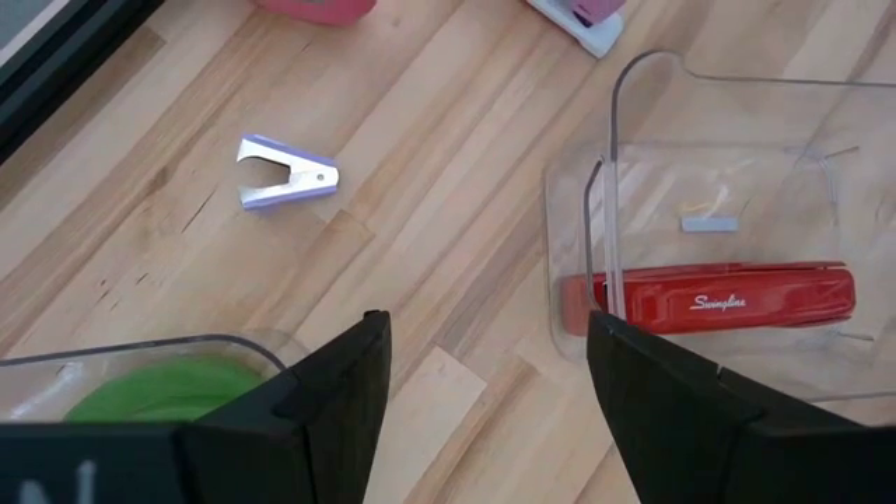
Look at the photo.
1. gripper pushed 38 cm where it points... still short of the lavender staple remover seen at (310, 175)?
No.
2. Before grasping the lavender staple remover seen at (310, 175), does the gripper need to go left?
Yes.
